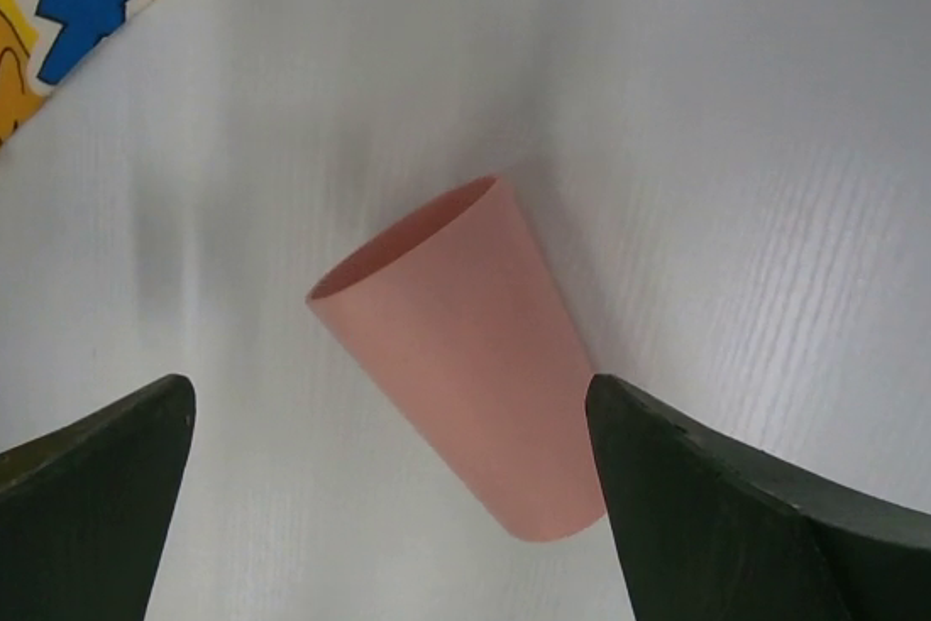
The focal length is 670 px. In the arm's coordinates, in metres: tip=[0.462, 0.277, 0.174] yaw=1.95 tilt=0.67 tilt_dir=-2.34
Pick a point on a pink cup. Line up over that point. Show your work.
Pink cup: pixel (447, 308)
Going straight down, the gripper lands at: (460, 296)
Error right in the image ~ -0.004 m
Error up in the image ~ -0.004 m
Image right, in the arm's axes = (cos(yaw), sin(yaw)) = (cos(1.95), sin(1.95)) = (-0.370, 0.929)
Image up, in the arm's axes = (-sin(yaw), cos(yaw)) = (-0.929, -0.370)
Move = error right * image right + error up * image up = -0.004 * (-0.370, 0.929) + (-0.004) * (-0.929, -0.370) = (0.005, -0.002) m
Goal = tip + move = (0.462, 0.277) + (0.005, -0.002) = (0.467, 0.275) m
Length of the move = sqrt(0.005**2 + (-0.002)**2) = 0.005 m
Lined up to begin with (within 0.02 m)? 0.005 < 0.02, so yes
